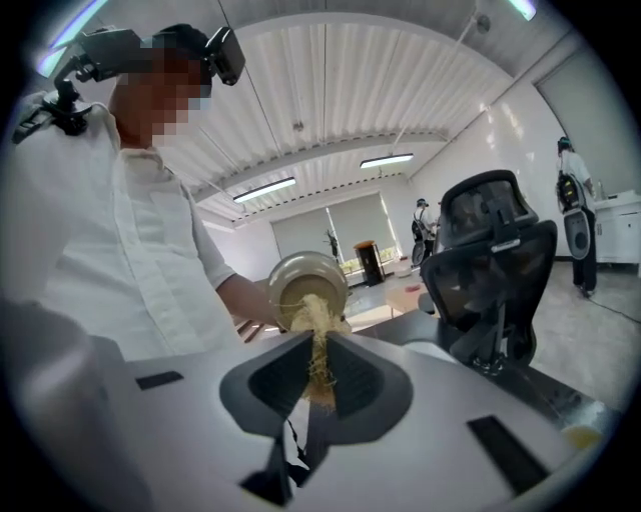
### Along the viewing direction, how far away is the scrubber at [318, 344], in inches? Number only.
4

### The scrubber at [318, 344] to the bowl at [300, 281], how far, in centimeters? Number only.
7

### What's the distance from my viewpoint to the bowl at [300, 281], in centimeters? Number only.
15

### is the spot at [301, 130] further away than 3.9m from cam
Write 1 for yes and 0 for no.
0

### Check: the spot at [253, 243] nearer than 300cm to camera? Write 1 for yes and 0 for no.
0

